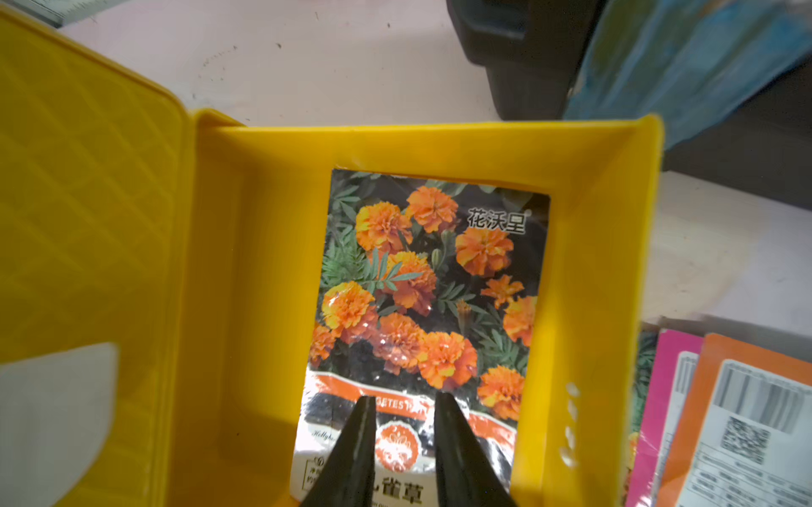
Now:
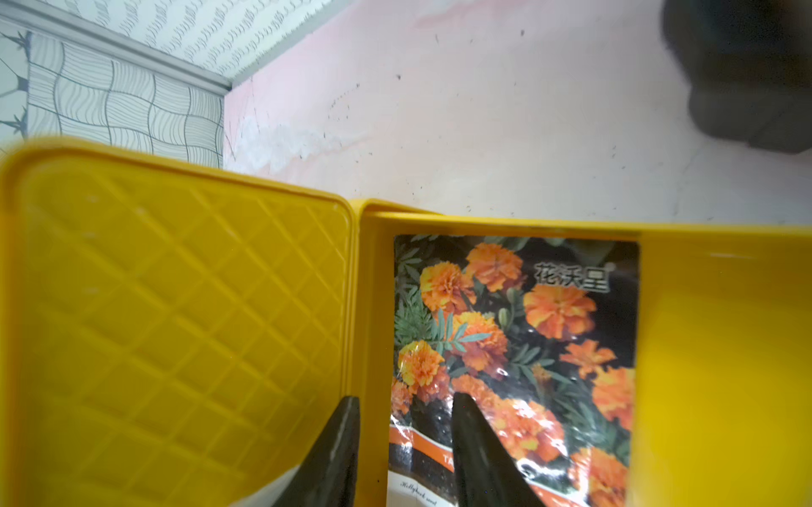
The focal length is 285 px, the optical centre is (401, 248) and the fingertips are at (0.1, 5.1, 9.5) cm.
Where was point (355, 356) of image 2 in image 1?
[191, 261]
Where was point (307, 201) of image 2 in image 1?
[125, 81]
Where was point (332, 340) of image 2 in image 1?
[158, 235]
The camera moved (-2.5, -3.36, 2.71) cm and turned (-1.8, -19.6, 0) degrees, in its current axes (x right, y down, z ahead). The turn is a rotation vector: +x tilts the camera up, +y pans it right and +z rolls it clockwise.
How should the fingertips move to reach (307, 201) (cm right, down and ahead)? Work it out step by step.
Match in image 1: (125, 81)
Lens distortion: small, but non-square pixels can throw off triangulation
Estimated depth ≈ 8.7 cm
Right of the camera = (x - centre x) × depth / focal length = (307 - 401) × 8.7 / 285 = -2.9 cm
Down from the camera = (y - centre y) × depth / focal length = (201 - 248) × 8.7 / 285 = -1.4 cm
Offset = (right, down, depth) - fingertips = (-2.9, -1.4, 8.7) - (0.1, 5.1, 9.5) = (-3.0, -6.5, -0.8) cm
Between the fingers? no
